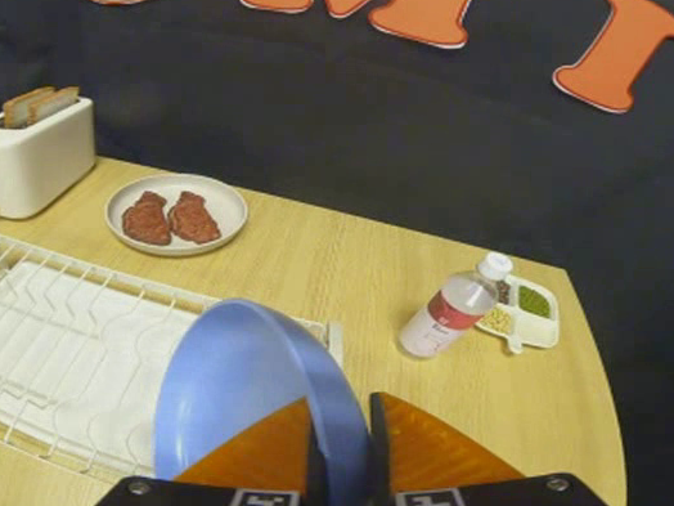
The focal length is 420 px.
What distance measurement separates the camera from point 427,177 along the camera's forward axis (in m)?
0.629

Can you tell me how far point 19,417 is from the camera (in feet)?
0.919

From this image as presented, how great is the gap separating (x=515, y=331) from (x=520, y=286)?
0.344 feet

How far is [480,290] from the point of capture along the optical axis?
38.8 centimetres

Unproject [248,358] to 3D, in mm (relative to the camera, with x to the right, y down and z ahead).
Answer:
(-47, 64, 213)

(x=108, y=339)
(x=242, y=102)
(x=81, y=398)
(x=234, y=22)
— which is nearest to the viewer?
(x=81, y=398)

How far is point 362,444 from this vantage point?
0.375ft

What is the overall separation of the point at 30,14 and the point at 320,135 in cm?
60.4

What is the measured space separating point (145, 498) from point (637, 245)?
0.857 meters

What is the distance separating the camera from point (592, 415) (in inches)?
18.70

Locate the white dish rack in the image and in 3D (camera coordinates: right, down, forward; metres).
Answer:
(17, 341), at (-0.332, 0.105, 0.336)

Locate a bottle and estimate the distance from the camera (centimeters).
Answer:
[452, 305], 40.1 centimeters

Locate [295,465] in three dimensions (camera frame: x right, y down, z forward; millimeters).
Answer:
(-11, 63, 96)

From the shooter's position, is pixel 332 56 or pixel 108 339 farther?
pixel 332 56

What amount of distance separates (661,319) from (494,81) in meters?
0.741

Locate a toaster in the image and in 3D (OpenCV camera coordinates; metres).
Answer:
[27,155], at (-0.379, -0.138, 0.401)

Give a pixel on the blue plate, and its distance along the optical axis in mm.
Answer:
(234, 386), 218 mm

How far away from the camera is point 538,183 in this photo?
0.609m

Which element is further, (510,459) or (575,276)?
(575,276)

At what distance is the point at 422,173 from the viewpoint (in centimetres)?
62.4

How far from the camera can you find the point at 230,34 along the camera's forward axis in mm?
497
